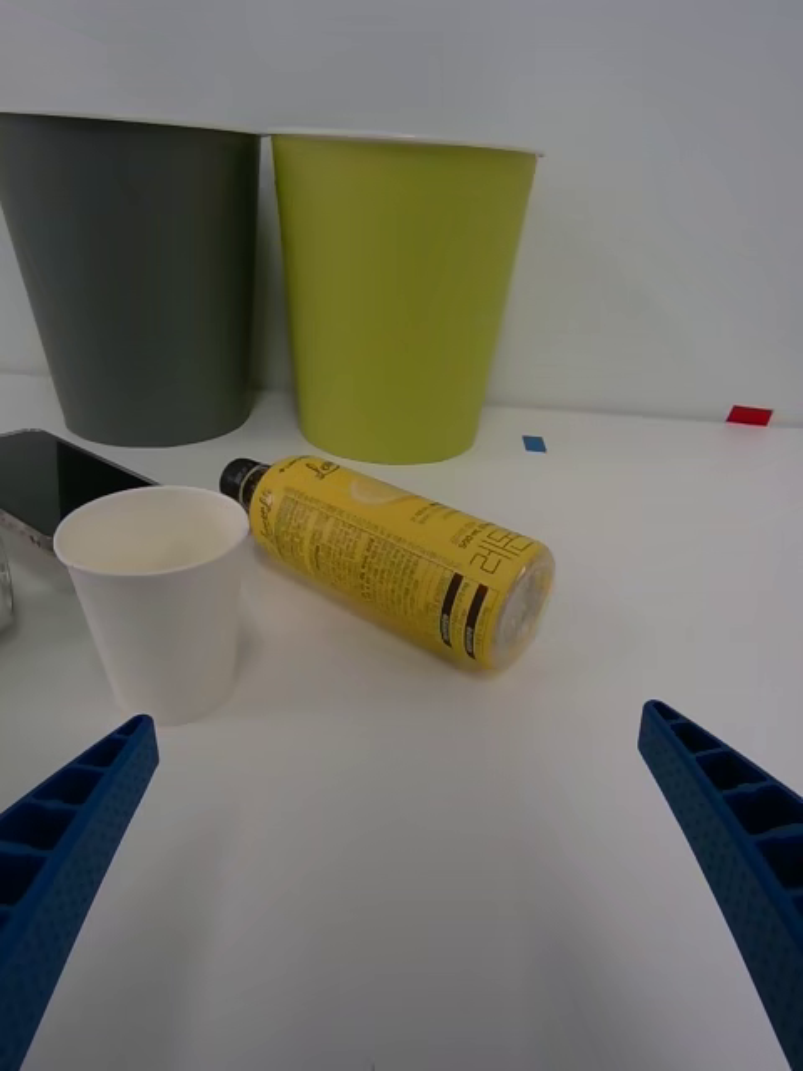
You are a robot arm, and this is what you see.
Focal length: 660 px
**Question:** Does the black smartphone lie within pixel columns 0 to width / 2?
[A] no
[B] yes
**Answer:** [B]

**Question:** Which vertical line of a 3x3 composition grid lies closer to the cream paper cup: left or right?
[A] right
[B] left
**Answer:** [B]

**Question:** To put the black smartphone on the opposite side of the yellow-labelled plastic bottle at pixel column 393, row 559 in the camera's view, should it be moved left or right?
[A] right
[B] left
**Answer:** [A]

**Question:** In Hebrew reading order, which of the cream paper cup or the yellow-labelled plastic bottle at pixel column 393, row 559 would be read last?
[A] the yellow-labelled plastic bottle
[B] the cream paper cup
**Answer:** [B]

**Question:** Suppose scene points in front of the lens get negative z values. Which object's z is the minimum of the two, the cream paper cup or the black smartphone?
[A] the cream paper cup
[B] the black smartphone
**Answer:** [B]

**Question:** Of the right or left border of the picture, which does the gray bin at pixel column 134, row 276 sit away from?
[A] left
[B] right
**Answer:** [B]

